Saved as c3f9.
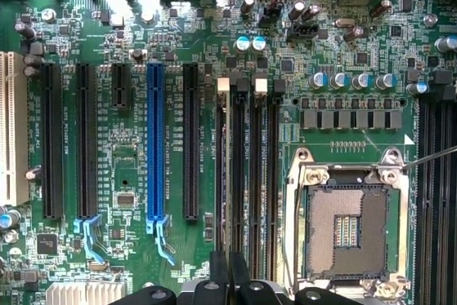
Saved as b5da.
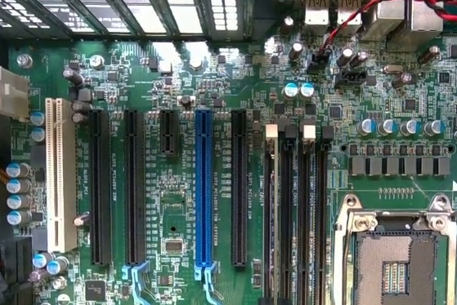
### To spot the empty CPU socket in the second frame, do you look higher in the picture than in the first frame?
no

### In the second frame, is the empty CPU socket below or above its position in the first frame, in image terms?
below

